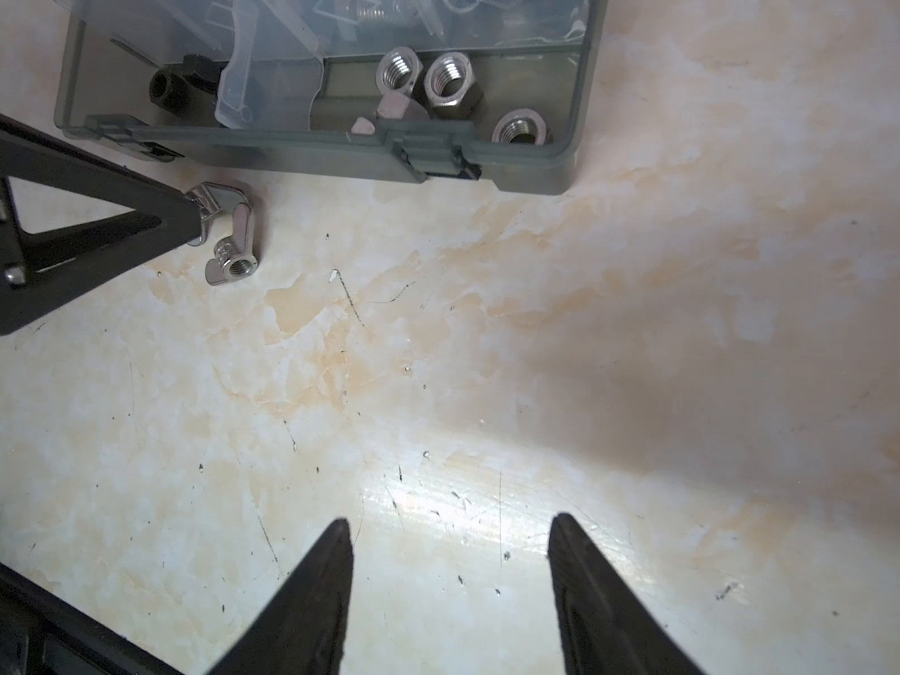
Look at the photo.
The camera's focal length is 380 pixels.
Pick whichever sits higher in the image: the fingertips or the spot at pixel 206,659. the fingertips
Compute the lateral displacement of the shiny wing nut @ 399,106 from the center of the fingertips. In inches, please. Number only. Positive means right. -1.0
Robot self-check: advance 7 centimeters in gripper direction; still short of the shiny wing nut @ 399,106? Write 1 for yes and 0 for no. 1
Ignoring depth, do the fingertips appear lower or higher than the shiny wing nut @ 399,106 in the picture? lower
